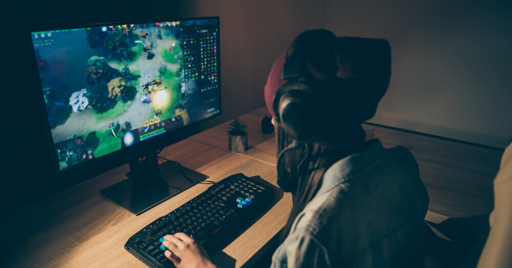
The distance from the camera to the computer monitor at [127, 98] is 87.2 cm.
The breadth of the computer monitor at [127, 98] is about 53.8 cm.
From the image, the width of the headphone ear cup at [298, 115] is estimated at 8.5 cm.
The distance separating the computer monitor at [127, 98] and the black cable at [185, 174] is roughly 27.1 cm.
